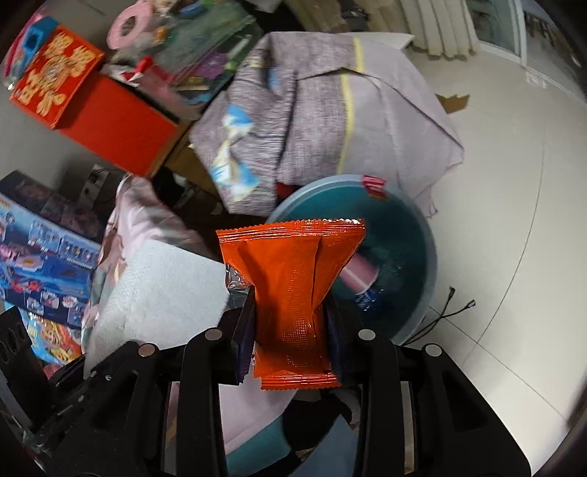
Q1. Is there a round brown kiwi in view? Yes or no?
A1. No

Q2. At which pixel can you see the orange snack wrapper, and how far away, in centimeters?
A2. 294,294, 9.7 centimetres

